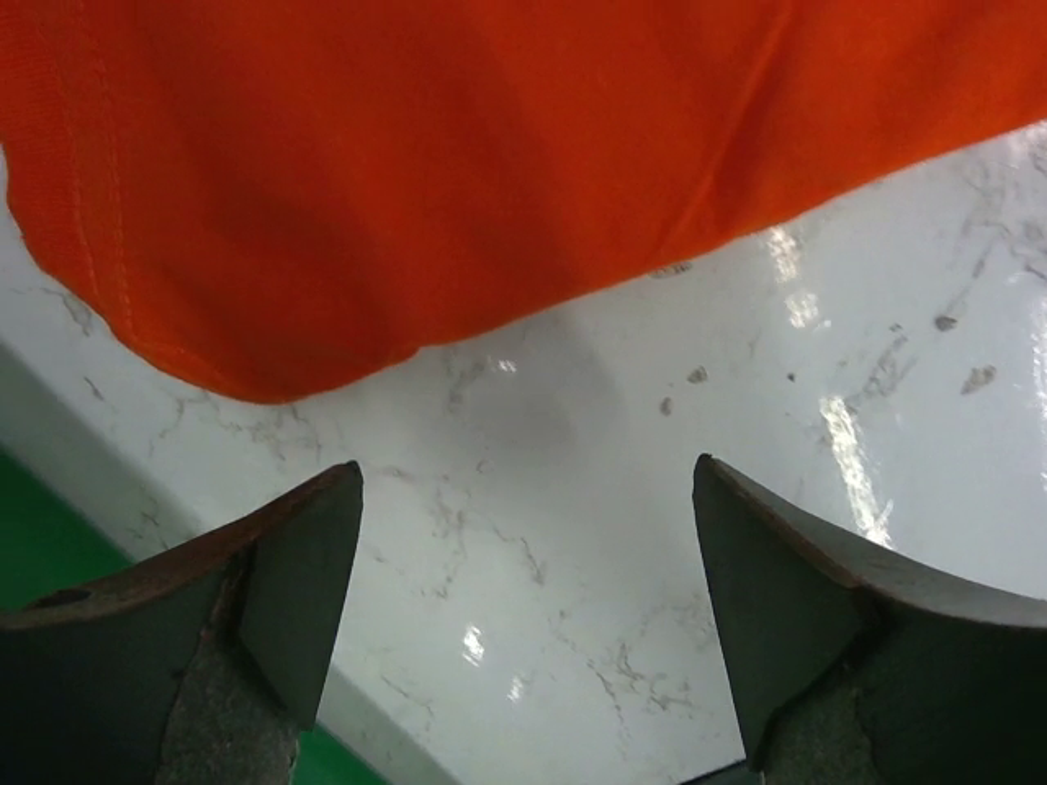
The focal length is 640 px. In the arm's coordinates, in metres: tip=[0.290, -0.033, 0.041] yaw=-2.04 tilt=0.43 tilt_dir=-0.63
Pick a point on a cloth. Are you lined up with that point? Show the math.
Cloth: at (292, 195)
Spot straight below the gripper: (518, 412)
Error right in the image ≈ -0.048 m
Error up in the image ≈ 0.061 m
Image right, in the arm's axes = (cos(yaw), sin(yaw)) = (cos(-2.04), sin(-2.04)) = (-0.452, -0.892)
Image up, in the arm's axes = (-sin(yaw), cos(yaw)) = (0.892, -0.452)
Move = error right × image right + error up × image up = -0.048 × (-0.452, -0.892) + 0.061 × (0.892, -0.452) = (0.076, 0.015) m
New position = tip + move = (0.290, -0.033) + (0.076, 0.015) = (0.366, -0.018) m
Length of the move = √(0.076² + 0.015²) = 0.077 m
Lined up (within 0.02 m)? 0.077 ≥ 0.02, so no
